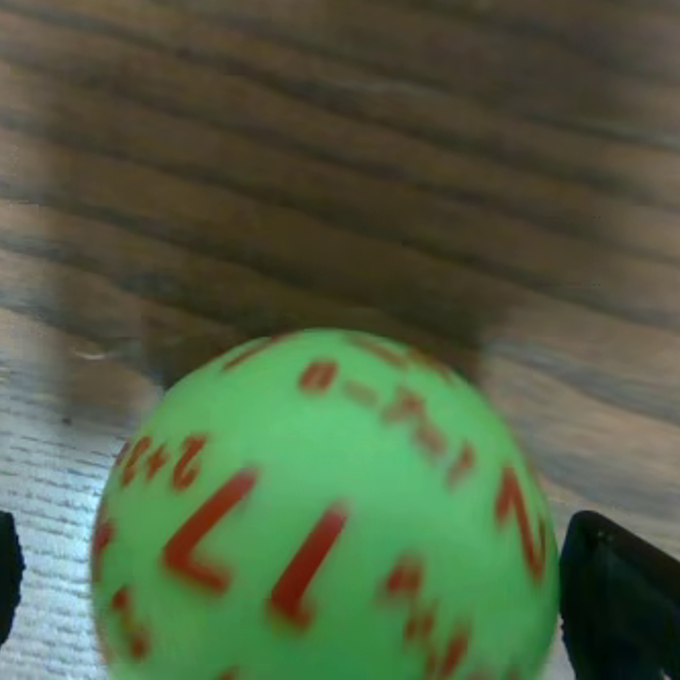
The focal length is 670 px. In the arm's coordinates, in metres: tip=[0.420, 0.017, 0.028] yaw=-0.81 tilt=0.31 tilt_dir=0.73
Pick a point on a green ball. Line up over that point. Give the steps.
Green ball: at (323, 548)
Where the gripper would land: (270, 547)
Offset right in the image: about 0.005 m
Offset up in the image: about 0.011 m
Image right, in the arm's axes = (cos(yaw), sin(yaw)) = (cos(-0.81), sin(-0.81)) = (0.689, -0.724)
Image up, in the arm's axes = (-sin(yaw), cos(yaw)) = (0.724, 0.689)
Move = offset right * image right + offset up * image up = 0.005 * (0.689, -0.724) + 0.011 * (0.724, 0.689) = (0.011, 0.004) m
Goal = tip + move = (0.420, 0.017) + (0.011, 0.004) = (0.431, 0.021) m
Distance to move = sqrt(0.011^2 + 0.004^2) = 0.012 m
Lined up before the move (within 0.02 m)? 0.012 < 0.02, so yes
